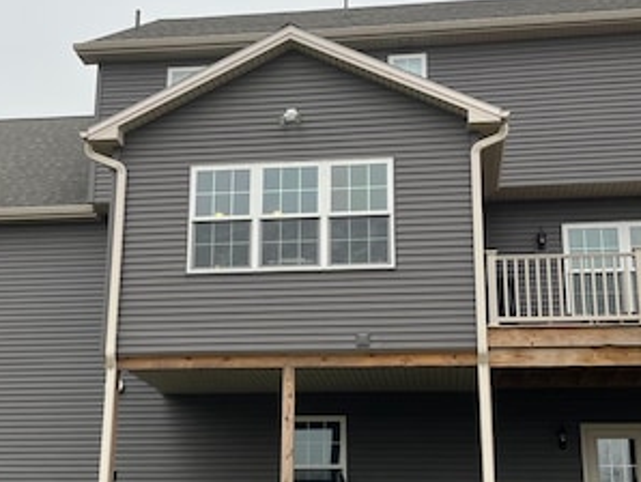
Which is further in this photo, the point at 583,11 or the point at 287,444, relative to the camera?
the point at 583,11

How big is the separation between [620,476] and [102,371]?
24.0 ft

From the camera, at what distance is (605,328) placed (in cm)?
1108

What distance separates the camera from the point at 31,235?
580 inches

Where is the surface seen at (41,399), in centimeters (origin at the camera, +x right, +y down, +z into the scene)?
(-404, 229, 1399)

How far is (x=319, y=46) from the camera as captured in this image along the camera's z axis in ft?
39.6

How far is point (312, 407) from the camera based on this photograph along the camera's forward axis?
1364 cm

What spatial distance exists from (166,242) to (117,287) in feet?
2.63

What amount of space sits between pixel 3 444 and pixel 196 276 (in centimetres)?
457

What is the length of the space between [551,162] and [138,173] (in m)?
5.79

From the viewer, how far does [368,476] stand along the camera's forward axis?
43.7 feet

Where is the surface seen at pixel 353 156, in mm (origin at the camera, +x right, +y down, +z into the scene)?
(396, -1021, 11841)

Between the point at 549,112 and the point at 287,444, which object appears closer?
the point at 287,444

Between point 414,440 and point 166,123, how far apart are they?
5397 mm

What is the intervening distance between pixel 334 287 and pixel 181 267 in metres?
1.86

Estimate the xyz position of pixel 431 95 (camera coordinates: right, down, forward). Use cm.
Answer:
(130, -171, 1164)

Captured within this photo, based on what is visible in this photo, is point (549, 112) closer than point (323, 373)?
No

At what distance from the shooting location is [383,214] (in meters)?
11.6

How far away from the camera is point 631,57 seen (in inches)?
567

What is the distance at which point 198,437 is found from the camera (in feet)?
45.1

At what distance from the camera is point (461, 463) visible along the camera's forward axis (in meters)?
13.2
